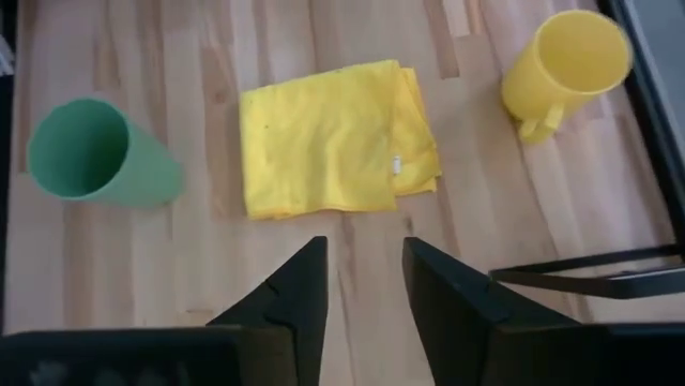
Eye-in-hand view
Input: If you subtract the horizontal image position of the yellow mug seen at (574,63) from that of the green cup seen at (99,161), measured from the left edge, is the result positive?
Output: no
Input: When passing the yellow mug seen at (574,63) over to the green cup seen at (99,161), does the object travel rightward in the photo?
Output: no
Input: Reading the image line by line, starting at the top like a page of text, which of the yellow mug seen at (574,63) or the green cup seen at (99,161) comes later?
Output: the green cup
